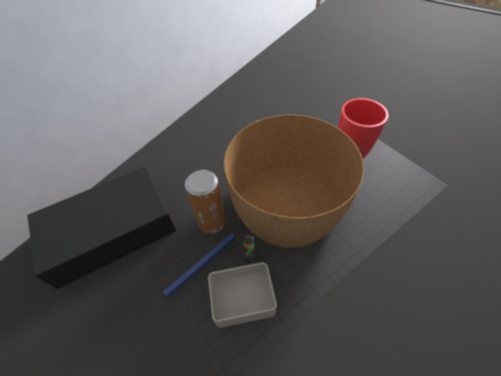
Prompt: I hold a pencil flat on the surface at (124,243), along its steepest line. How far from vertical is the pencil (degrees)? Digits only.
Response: 0

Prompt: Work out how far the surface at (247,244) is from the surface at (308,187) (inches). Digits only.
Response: 8.2

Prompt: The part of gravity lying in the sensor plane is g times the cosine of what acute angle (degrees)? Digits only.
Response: 53

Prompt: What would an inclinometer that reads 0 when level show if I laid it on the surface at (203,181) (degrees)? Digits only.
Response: 0

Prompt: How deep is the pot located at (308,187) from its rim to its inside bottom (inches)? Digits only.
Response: 5.2

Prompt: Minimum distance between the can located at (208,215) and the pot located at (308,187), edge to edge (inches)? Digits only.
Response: 0.6

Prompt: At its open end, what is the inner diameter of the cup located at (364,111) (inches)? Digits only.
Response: 3.2

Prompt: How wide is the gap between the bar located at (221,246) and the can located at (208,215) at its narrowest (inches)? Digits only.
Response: 0.9

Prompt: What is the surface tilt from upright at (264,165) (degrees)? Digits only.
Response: 17

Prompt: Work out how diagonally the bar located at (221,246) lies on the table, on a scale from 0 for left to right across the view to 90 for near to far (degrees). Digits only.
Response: 44

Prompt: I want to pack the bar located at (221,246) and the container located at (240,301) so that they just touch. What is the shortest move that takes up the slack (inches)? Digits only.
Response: 1.3

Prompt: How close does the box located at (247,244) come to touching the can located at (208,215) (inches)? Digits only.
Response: 2.5

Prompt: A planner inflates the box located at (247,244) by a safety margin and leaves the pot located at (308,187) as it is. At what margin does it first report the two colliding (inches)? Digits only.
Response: 0.4

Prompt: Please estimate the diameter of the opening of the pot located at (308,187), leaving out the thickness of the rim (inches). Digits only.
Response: 9.0

